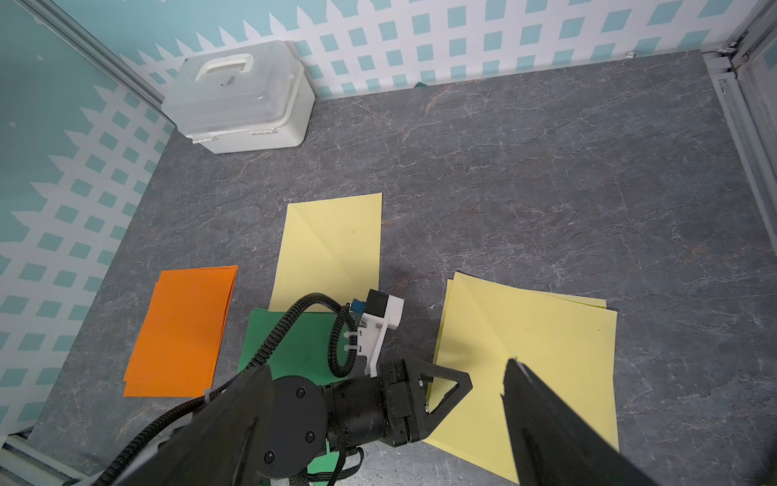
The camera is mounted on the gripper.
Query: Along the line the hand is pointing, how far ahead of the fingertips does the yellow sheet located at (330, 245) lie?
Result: Still 0.351 meters.
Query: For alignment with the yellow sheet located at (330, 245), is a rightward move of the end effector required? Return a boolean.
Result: false
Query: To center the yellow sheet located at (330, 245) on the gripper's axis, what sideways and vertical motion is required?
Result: The gripper should go 0.094 meters left and 0.137 meters down.
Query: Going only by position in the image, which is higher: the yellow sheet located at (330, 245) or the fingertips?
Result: The yellow sheet located at (330, 245) is higher in the image.
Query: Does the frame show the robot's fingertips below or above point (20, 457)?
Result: In the frame, the robot's fingertips are above point (20, 457).
